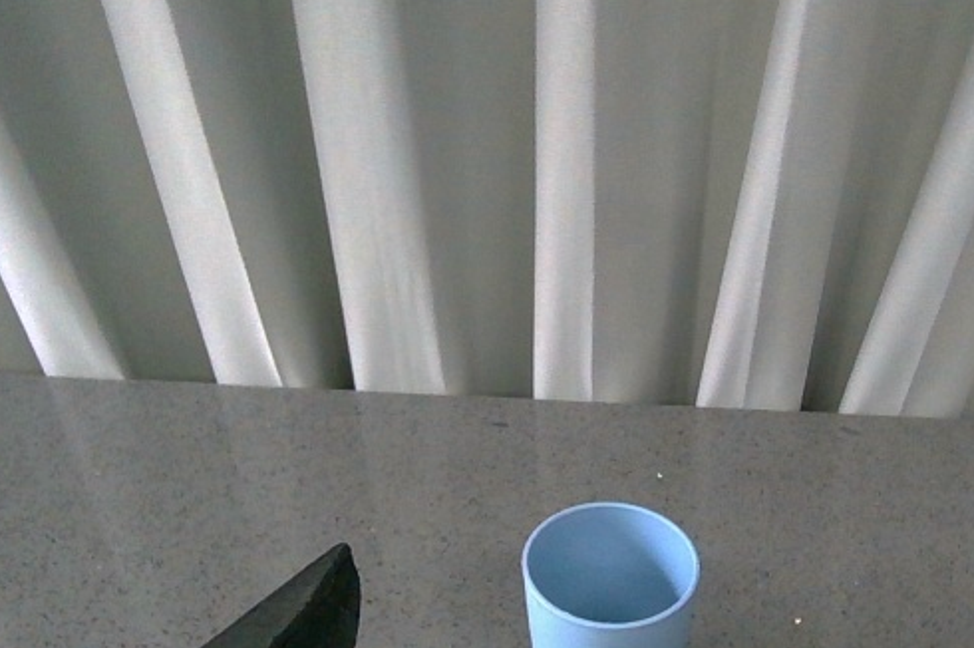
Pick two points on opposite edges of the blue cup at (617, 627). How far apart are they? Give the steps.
Actual span ≈ 6.6 cm
Edges: (529, 627), (688, 627)
Apparent span = 688 − 529 = 159 px
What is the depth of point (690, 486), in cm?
55.8
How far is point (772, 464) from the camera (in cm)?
58.1
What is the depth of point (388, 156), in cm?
52.9
